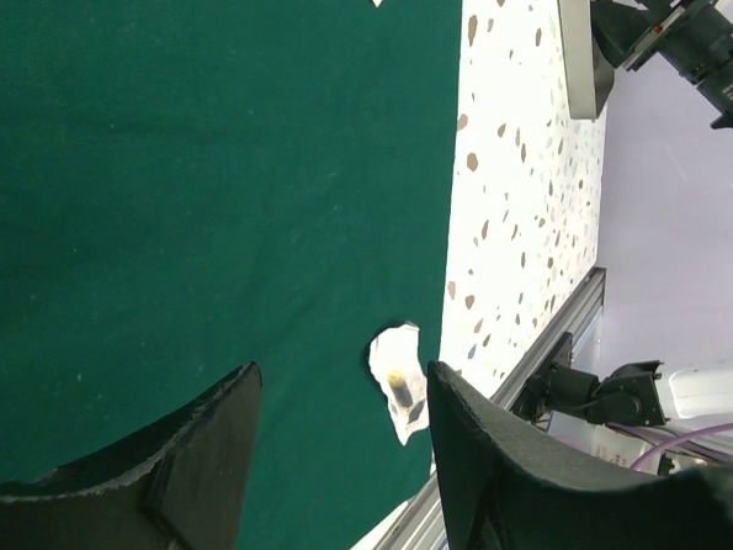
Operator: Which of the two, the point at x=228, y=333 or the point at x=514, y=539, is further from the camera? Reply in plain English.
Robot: Checking the point at x=228, y=333 against the point at x=514, y=539, the farther from the camera turns out to be the point at x=228, y=333.
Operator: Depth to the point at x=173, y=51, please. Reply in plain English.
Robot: The picture puts the point at x=173, y=51 at a depth of 19.4cm.
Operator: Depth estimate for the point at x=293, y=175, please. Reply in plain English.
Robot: The point at x=293, y=175 lies at roughly 25.5cm from the camera.
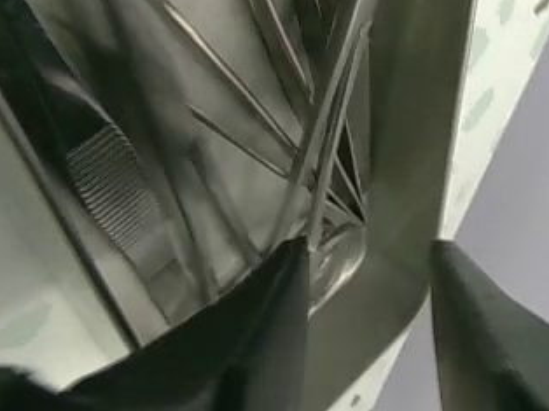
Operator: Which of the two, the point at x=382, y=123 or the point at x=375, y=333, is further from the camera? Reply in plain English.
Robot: Checking the point at x=382, y=123 against the point at x=375, y=333, the farther from the camera turns out to be the point at x=375, y=333.
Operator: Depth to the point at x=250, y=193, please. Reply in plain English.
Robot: The picture puts the point at x=250, y=193 at a depth of 16.7cm.
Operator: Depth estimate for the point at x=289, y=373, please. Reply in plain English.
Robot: The point at x=289, y=373 lies at roughly 12.4cm from the camera.
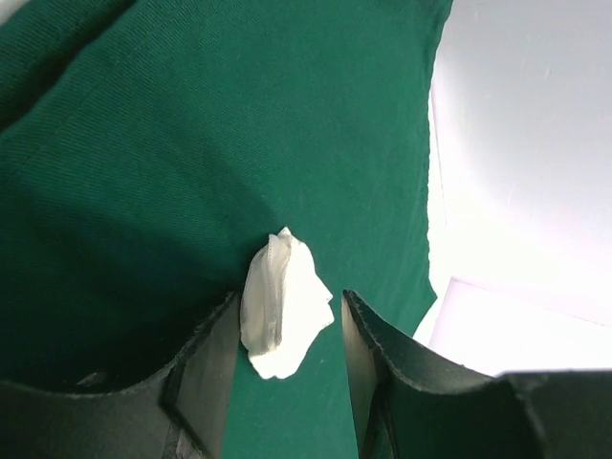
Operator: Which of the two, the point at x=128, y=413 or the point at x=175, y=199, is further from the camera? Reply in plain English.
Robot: Checking the point at x=128, y=413 against the point at x=175, y=199, the farther from the camera turns out to be the point at x=175, y=199.
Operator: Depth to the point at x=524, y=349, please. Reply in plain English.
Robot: The picture puts the point at x=524, y=349 at a depth of 93.0cm.
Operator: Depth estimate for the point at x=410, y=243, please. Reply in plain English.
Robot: The point at x=410, y=243 lies at roughly 38.4cm from the camera.
